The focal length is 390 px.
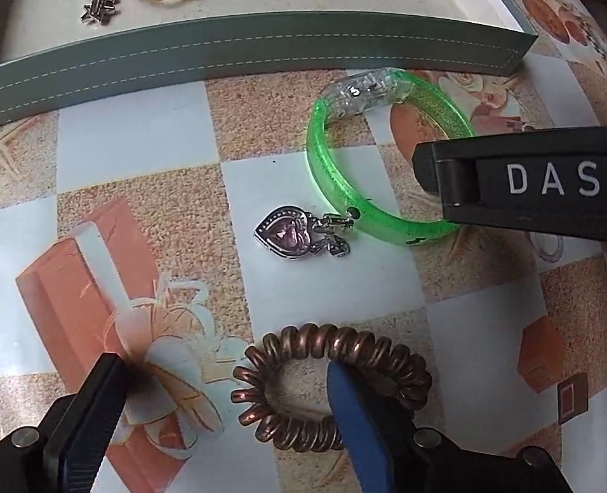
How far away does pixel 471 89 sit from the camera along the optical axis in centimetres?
17.8

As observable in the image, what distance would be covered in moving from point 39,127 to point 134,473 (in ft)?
0.458

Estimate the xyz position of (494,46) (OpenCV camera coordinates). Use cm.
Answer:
(9.9, -9.7, 15.9)

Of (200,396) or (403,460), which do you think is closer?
(403,460)

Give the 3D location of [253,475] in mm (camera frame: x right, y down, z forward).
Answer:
(-13, 74, 110)

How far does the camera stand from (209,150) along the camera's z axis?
14.0 centimetres

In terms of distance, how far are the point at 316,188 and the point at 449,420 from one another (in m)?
0.099

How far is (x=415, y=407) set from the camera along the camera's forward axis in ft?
0.407

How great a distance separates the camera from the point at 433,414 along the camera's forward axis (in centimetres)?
12.8

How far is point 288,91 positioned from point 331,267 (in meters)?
0.076

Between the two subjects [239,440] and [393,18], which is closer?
[239,440]

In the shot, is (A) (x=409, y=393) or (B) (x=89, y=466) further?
(A) (x=409, y=393)

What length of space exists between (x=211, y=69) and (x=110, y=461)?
150 mm

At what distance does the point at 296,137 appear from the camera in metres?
0.148

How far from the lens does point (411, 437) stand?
79mm

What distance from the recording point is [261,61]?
14.7cm

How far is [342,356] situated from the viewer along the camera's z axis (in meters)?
0.120

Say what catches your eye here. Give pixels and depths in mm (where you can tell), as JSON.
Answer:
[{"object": "grey-green tray", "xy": [223, 53], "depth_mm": 136}, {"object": "patterned cloth", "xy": [107, 218], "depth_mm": 125}, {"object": "brown spiral hair tie", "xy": [324, 383]}, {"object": "green bangle", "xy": [350, 179]}, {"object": "heart charm", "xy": [287, 231], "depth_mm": 132}]
